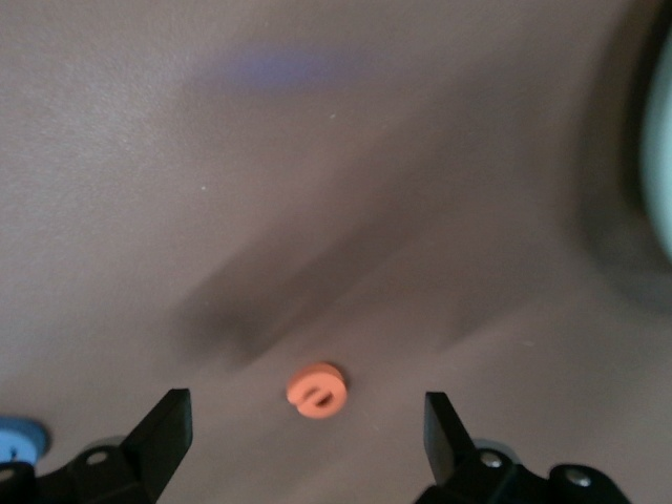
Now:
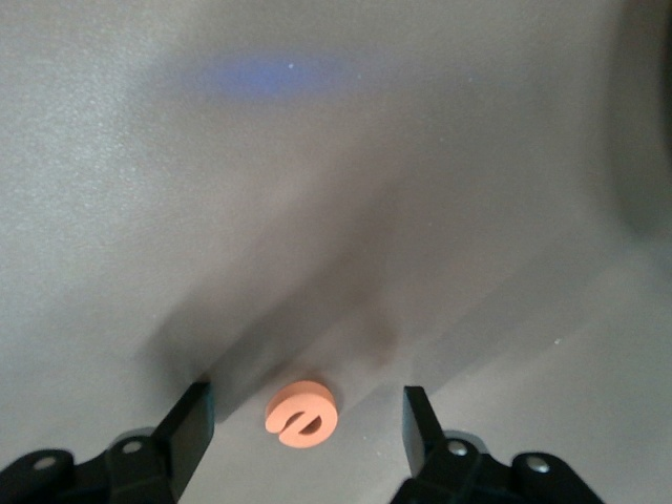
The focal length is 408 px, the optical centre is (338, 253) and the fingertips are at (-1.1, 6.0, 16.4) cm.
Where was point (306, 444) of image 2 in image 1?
[319, 415]
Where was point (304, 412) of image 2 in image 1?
[319, 388]
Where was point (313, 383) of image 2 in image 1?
[326, 365]
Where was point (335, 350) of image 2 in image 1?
[346, 338]
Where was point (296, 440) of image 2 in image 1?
[311, 411]
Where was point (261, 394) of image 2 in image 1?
[285, 371]
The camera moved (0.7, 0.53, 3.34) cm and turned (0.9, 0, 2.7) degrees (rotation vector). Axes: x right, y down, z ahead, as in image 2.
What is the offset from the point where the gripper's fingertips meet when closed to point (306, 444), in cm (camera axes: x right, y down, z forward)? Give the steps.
In image 1: (319, 415)
Lens distortion: small
Without the rotation = (319, 415) rotated by (-0.9, 0, -2.7) degrees = (327, 423)
Parallax in x = 327 − 306 = 21 px
Pixels from centre = 327 − 338 = -11 px
Depth = (focal length × move right − pixels from centre × move ahead) / parallax = (408 × 0.7 − (-11) × 3.34) / 21 = (285.6 − (-36.74)) / 21 = 322.34 / 21 = 15.3 cm
Right of the camera = (x − centre x) × depth / focal length = (306 − 338) × 15.3 / 408 = -1.2 cm
Down from the camera = (y − centre y) × depth / focal length = (444 − 253) × 15.3 / 408 = 7.2 cm
Offset = (right, down, depth) − fingertips = (-1.2, 7.2, 15.3) − (-1.1, 6.0, 16.4) = (-0.1, 1.2, -1.1) cm
Is that point where the fingertips would close? maybe
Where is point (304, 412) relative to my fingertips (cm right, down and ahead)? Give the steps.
In image 1: (319, 388)
Lens distortion: small
Without the rotation = (319, 388) rotated by (-0.9, 0, -2.7) degrees = (325, 396)
Parallax in x = 325 − 304 = 21 px
Pixels from centre = 325 − 338 = -13 px
Depth = (focal length × move right − pixels from centre × move ahead) / parallax = (408 × 0.7 − (-13) × 3.34) / 21 = (285.6 − (-43.42)) / 21 = 329.02 / 21 = 15.7 cm
Right of the camera = (x − centre x) × depth / focal length = (304 − 338) × 15.7 / 408 = -1.3 cm
Down from the camera = (y − centre y) × depth / focal length = (412 − 253) × 15.7 / 408 = 6.1 cm
Offset = (right, down, depth) − fingertips = (-1.3, 6.1, 15.7) − (-1.1, 6.0, 16.4) = (-0.2, 0.1, -0.7) cm
Is that point where the fingertips would close? yes
